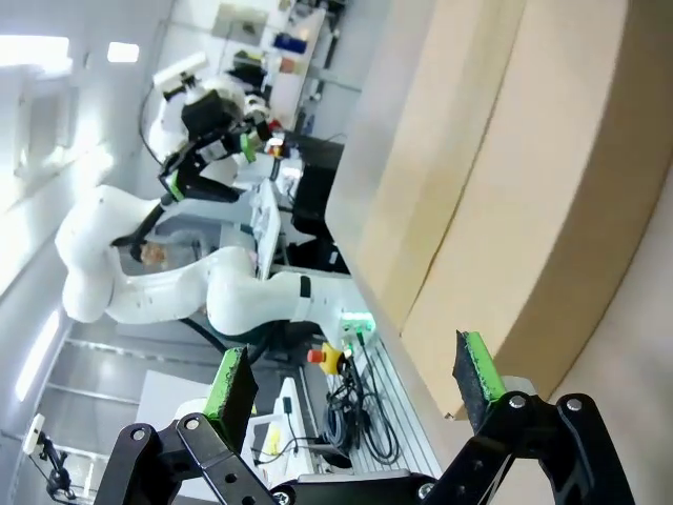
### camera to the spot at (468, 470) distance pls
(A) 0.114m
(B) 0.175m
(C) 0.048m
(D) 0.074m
D

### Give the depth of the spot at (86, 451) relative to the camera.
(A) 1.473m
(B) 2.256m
B

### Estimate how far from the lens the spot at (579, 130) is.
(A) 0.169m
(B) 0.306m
A

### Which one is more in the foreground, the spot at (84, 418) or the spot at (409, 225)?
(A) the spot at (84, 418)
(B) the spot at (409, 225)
B

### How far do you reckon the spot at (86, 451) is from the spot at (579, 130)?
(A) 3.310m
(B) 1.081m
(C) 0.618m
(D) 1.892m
A

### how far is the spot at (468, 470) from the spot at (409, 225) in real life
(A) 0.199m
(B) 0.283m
B

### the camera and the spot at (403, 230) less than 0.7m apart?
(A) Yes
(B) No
A

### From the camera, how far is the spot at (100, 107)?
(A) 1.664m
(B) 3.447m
B

